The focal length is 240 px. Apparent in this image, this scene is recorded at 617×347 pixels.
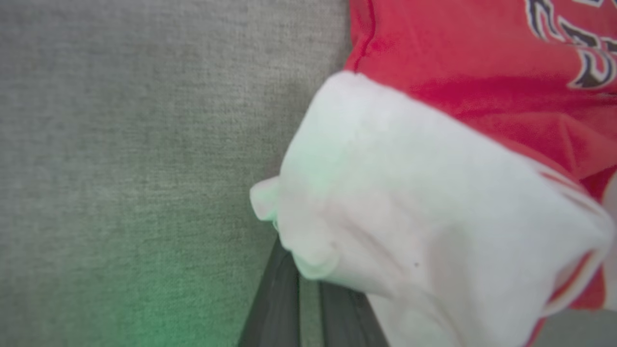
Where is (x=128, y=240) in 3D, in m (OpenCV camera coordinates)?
(-0.058, 0.024, 0.074)

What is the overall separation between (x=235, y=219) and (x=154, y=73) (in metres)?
0.054

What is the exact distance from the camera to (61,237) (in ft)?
0.228

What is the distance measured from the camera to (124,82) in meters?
0.072

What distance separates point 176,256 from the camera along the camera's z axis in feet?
0.253

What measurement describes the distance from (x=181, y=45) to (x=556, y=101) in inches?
6.54

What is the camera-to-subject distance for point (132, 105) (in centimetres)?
7.3

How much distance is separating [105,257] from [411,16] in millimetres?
141

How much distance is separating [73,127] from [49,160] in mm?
13

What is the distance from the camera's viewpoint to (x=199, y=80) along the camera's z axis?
0.076m

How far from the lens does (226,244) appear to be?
0.080 m

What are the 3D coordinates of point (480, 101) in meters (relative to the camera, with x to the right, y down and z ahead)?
(0.078, -0.029, 0.106)

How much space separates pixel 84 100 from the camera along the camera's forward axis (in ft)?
0.229

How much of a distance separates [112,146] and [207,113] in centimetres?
3.0

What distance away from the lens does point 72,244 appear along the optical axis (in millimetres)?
70

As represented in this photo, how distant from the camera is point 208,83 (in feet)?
0.251

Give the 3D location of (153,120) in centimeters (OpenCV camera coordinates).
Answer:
(-4.9, -1.4, 7.4)
